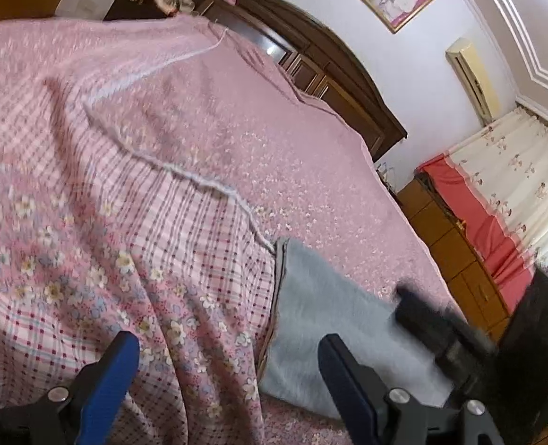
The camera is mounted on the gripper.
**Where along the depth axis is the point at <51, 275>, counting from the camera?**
~103 millimeters

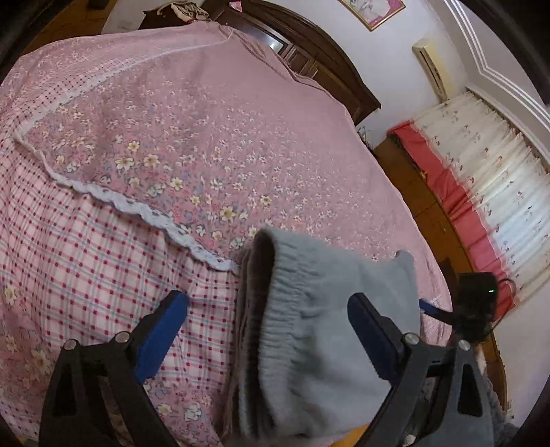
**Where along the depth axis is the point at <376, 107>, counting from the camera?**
~2026 millimeters

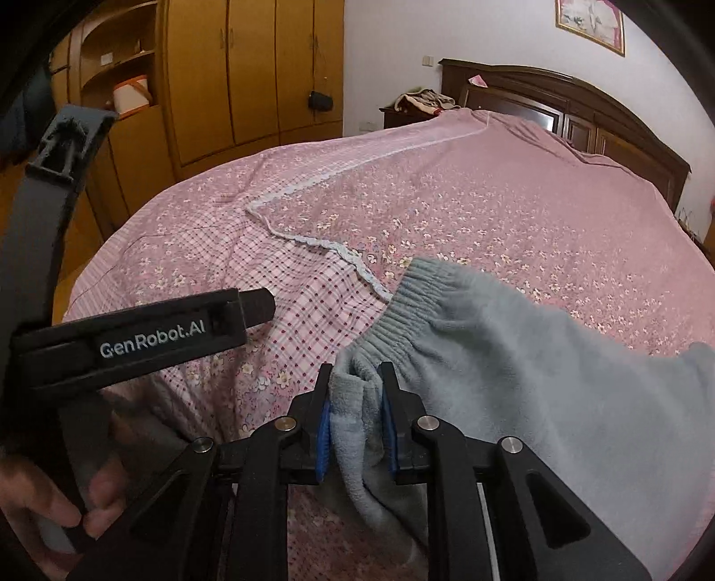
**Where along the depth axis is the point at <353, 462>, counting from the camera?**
~90 millimeters

